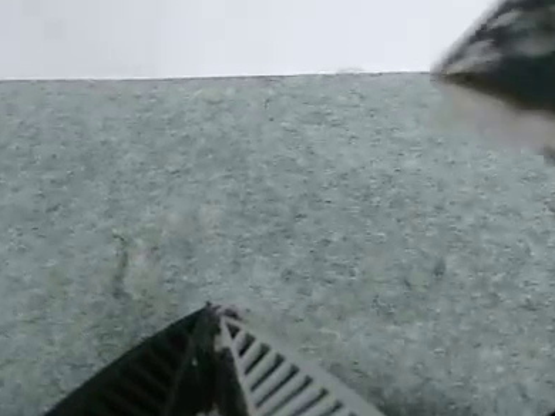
How far is the point at (487, 144) beyond the point at (380, 366) as seen from the camera, in centimeters?
12.7
Which is farther away in this picture, the point at (430, 168) or the point at (480, 371)?
point at (430, 168)
How far away does the point at (80, 154) sit from the point where this was shot, in centimeters?
38.1
Farther one, the point at (121, 282) or the point at (27, 165)?
point at (27, 165)
How far apart, point to point, are the point at (480, 371) and the point at (80, 154), in centimeters?
25.5
